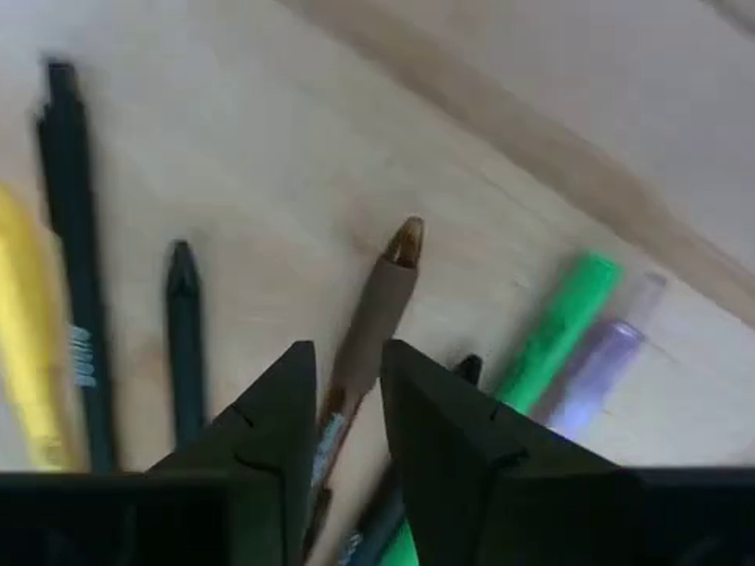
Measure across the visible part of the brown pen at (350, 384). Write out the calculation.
Real size ≈ 1.1 cm
Edges: (330, 376), (368, 391)
Size in pixels = √((368 − 330)² + (391 − 376)²) = 41 px
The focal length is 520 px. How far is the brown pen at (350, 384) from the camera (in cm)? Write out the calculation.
Distance from the camera = focal length × real size / size in pixels = 520 × 1.1 / 41 = 14.0 cm
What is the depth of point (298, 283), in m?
0.130
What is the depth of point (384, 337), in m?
0.129
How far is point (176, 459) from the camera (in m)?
0.062
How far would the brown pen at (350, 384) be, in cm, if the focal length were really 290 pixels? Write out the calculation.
Distance from the camera = focal length × real size / size in pixels = 290 × 1.1 / 41 = 7.8 cm
